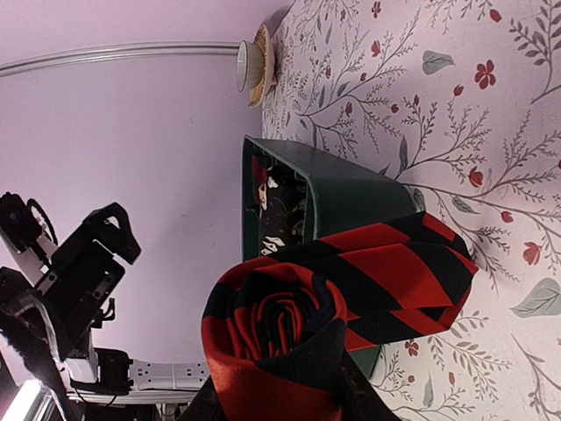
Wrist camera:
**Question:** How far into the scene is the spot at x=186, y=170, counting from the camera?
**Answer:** about 73.4 centimeters

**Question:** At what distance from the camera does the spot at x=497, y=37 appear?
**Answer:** about 11.6 centimeters

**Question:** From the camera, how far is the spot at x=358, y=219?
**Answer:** about 18.1 centimeters

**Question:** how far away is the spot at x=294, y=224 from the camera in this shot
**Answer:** about 24.0 centimeters

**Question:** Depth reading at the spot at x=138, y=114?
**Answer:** about 67.8 centimeters

